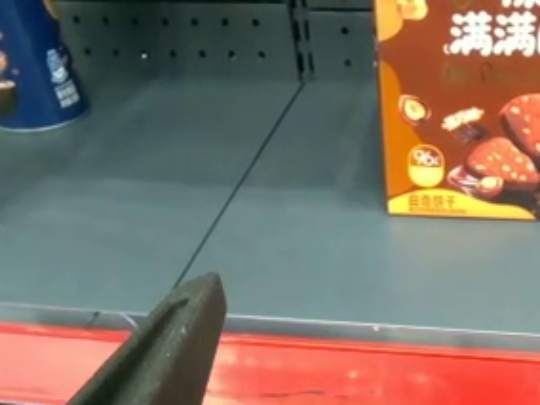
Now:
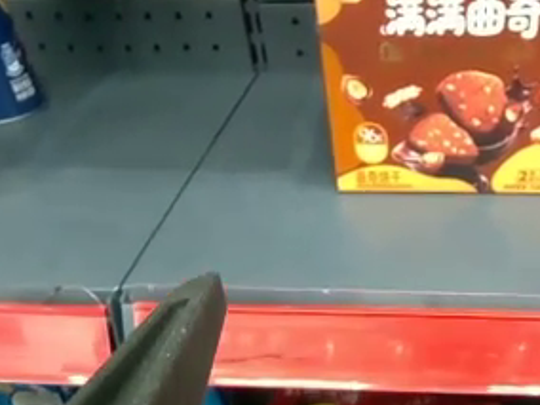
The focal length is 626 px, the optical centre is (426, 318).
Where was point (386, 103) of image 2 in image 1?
[445, 125]
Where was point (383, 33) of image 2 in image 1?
[446, 52]
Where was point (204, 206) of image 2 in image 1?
[248, 226]
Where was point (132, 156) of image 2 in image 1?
[174, 169]
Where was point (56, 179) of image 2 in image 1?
[97, 192]
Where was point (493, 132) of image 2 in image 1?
out of view
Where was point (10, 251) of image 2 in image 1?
[49, 269]
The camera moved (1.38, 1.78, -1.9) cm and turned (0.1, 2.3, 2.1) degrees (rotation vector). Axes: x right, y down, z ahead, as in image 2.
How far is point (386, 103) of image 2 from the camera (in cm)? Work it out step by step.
Same point in image 1: (445, 125)
Lens distortion: small
Without the rotation = (445, 125) rotated by (-0.1, -2.3, -2.1) degrees = (413, 126)
Disparity in x = 413 - 386 = 27 px
Pixels from centre = 413 - 426 = -13 px
Depth = (focal length × move right - pixels from centre × move ahead) / disparity = (626 × 1.38 - (-13) × (-1.9)) / 27 = (863.88 - 24.7) / 27 = 839.18 / 27 = 31.1 cm
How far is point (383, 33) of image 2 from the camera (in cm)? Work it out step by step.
Same point in image 1: (446, 52)
Lens distortion: small
Without the rotation = (446, 52) rotated by (-0.1, -2.3, -2.1) degrees = (411, 53)
Disparity in x = 411 - 383 = 28 px
Pixels from centre = 411 - 426 = -15 px
Depth = (focal length × move right - pixels from centre × move ahead) / disparity = (626 × 1.38 - (-15) × (-1.9)) / 28 = (863.88 - 28.5) / 28 = 835.38 / 28 = 29.8 cm
